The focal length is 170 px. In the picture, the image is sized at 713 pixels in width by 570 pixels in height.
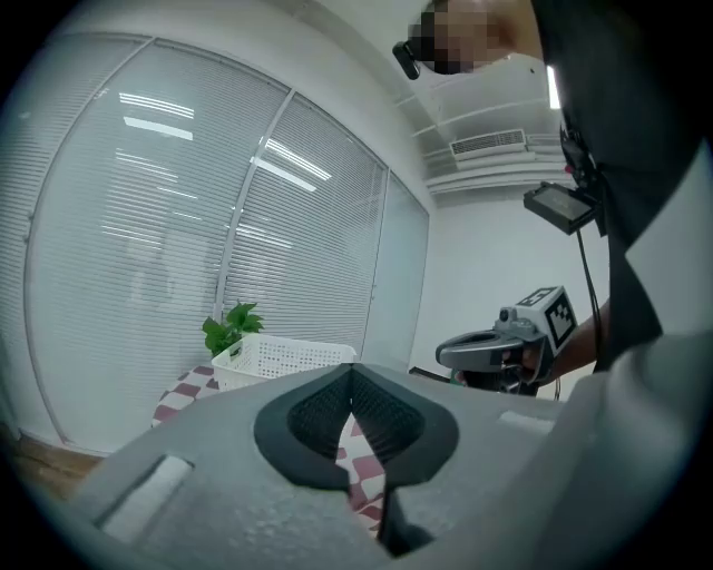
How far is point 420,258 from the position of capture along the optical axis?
2176 mm

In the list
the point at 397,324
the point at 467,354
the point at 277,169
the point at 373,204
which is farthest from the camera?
the point at 397,324

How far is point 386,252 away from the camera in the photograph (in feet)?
5.156

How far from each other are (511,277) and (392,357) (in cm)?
184.1

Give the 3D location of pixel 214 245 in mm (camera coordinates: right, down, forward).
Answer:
(-653, -177, 633)

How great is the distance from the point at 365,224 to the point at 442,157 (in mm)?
1975

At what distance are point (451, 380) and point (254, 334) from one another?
2513mm

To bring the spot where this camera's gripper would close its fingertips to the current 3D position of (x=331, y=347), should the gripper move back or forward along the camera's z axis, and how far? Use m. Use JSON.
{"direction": "forward", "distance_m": 0.452}

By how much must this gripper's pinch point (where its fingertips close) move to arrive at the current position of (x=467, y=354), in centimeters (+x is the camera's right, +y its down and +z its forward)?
(12.1, 2.9, 5.6)

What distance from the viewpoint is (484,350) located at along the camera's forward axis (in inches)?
6.18

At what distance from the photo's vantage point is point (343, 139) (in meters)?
1.108

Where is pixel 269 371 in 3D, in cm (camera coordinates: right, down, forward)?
(-30.5, 30.9, 51.4)

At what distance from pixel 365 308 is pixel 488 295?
1697 mm

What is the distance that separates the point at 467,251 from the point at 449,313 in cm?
91.3

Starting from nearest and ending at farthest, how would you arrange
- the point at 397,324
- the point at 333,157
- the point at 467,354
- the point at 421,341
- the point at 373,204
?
the point at 467,354 < the point at 333,157 < the point at 373,204 < the point at 397,324 < the point at 421,341

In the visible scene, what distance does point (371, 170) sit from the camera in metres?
1.362

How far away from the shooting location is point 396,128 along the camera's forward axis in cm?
158.5

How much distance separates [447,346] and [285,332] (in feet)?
3.064

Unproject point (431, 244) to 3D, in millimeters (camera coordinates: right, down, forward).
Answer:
(1136, -592, 2369)

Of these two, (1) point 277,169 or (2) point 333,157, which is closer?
(1) point 277,169

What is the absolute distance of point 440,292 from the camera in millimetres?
2247

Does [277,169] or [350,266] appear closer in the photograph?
[277,169]

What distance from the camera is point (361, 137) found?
1.192 meters

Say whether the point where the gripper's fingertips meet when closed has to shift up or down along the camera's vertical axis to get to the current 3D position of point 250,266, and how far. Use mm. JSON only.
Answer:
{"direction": "up", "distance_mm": 140}

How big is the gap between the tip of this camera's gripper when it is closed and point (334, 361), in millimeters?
505

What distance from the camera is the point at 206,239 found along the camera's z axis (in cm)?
60.5
